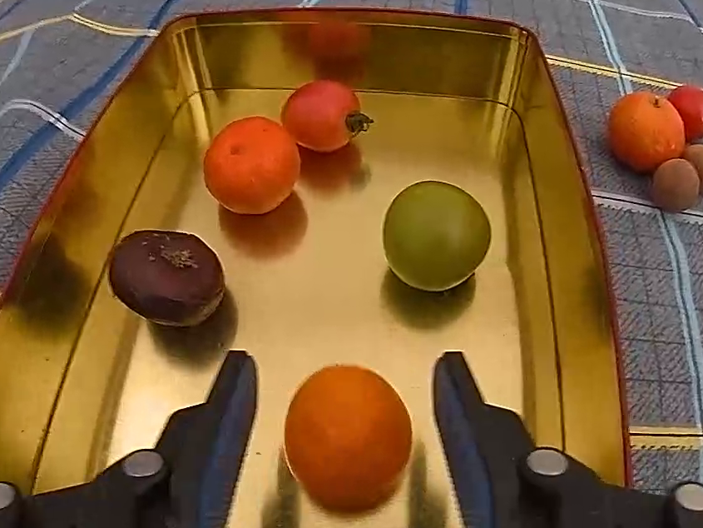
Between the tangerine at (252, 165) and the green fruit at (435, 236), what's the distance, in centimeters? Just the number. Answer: 7.4
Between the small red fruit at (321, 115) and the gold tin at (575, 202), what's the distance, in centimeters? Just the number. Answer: 10.9
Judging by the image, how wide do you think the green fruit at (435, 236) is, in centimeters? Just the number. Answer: 3.7
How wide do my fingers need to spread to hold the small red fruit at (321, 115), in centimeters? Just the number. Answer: 3.0
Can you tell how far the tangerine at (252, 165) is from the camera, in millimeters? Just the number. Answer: 190
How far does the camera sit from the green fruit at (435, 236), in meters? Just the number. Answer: 0.165
